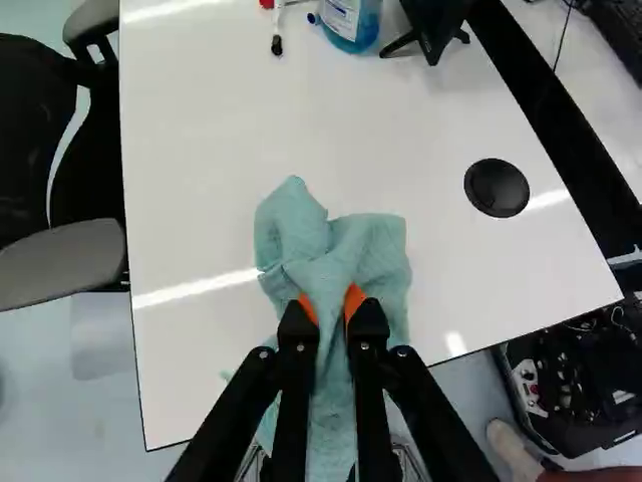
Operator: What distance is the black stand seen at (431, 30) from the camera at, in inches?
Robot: 12.1 inches.
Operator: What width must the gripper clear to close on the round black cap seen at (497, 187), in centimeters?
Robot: 9.0 centimeters.
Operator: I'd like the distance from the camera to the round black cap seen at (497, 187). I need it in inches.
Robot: 12.9 inches.
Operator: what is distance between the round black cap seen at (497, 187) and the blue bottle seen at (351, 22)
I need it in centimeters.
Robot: 31.5 centimeters.
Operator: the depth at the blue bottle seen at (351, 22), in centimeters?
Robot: 34.3 centimeters.
